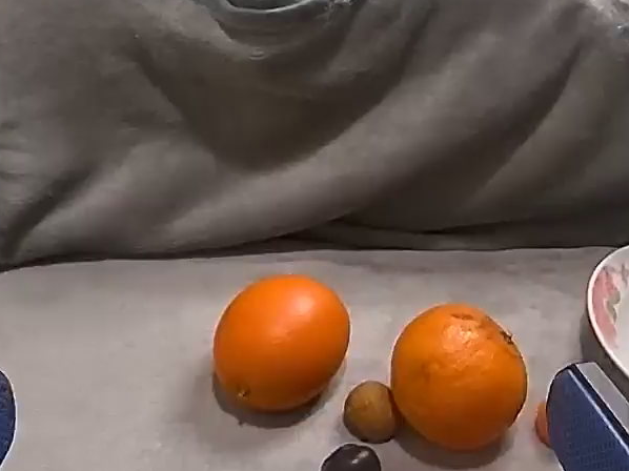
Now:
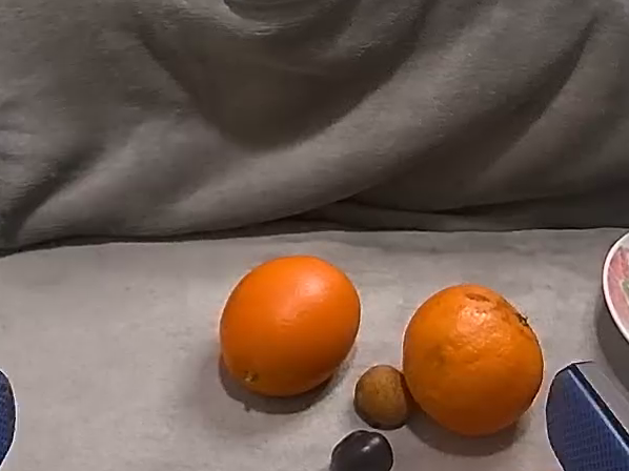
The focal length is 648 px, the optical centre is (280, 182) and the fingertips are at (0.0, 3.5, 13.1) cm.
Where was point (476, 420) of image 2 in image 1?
[461, 435]
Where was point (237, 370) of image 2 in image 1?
[230, 386]
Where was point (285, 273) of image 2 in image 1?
[277, 292]
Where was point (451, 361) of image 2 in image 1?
[437, 378]
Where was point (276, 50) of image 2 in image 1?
[269, 75]
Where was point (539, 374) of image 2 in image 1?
[523, 391]
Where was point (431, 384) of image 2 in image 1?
[418, 400]
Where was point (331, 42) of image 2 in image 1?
[323, 67]
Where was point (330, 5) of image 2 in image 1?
[323, 31]
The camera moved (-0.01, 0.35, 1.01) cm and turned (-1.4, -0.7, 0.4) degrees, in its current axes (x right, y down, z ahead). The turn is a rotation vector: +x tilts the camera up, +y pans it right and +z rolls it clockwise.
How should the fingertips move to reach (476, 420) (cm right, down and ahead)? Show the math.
Same point in image 1: (461, 435)
Lens distortion: too large to triangulate
Estimated depth ~ 26.4 cm
Right of the camera ~ 8.7 cm
Down from the camera ~ 10.6 cm
From the fingertips = (right, down, depth) - fingertips = (8.7, 10.6, 26.4) - (0.0, 3.5, 13.1) = (8.7, 7.1, 13.3) cm
Would the fingertips close on that exact spot? no
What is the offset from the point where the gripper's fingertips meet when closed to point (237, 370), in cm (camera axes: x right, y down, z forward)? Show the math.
Same point in image 1: (230, 386)
Lens distortion: small
With the camera's turn undone = (230, 386) rotated by (1.4, 0.7, -0.4) degrees = (240, 369)
Shift in x = 240 - 237 = 3 px, too small to triangulate
Estimated depth ~ 29.8 cm
Right of the camera ~ -2.1 cm
Down from the camera ~ 8.9 cm
From the fingertips = (right, down, depth) - fingertips = (-2.1, 8.9, 29.8) - (0.0, 3.5, 13.1) = (-2.1, 5.4, 16.7) cm
Would the fingertips close on that exact spot? no
